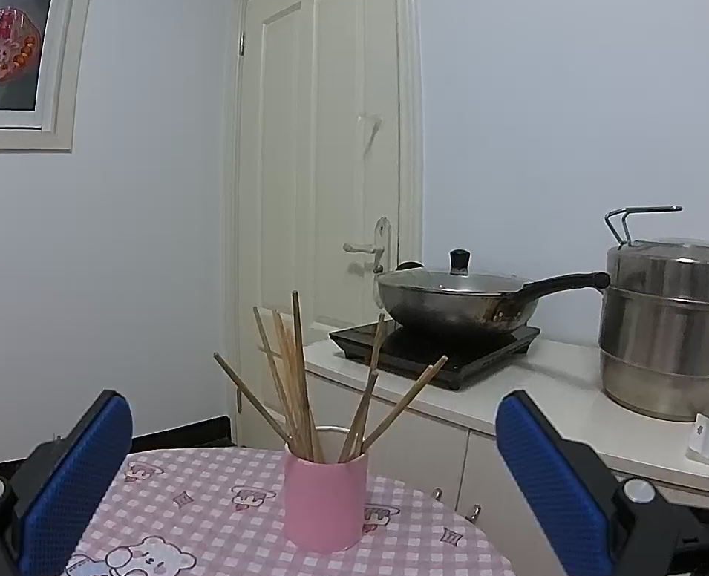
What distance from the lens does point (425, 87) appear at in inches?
45.57

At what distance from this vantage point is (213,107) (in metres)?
1.79

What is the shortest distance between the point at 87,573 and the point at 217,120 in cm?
183.5

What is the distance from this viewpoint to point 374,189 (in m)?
1.32

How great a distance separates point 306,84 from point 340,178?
1.266 ft

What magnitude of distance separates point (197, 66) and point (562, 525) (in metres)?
2.03

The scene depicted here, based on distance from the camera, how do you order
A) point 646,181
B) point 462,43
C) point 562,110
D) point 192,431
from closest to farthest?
1. point 646,181
2. point 562,110
3. point 462,43
4. point 192,431

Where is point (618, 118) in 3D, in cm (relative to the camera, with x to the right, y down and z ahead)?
(57.5, -35.1, 82.2)

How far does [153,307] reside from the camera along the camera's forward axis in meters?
1.72

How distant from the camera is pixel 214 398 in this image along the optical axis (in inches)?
77.40

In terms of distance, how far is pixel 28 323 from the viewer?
4.439 feet

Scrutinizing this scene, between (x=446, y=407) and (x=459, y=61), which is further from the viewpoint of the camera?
(x=459, y=61)

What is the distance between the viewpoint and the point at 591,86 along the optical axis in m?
0.85

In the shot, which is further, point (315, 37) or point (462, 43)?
point (315, 37)

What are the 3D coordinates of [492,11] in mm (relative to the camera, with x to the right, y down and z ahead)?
(369, -694, 982)

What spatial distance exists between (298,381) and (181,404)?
5.261ft

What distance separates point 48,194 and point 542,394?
1.63m

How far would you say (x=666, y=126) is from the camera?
29.53 inches

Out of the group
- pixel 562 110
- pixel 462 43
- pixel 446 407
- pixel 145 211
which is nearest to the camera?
pixel 446 407

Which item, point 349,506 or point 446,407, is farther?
point 446,407

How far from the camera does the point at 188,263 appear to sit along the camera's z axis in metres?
1.81

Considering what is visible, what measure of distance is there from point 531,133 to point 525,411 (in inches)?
39.96

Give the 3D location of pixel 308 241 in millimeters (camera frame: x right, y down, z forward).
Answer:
(-155, -157, 1548)
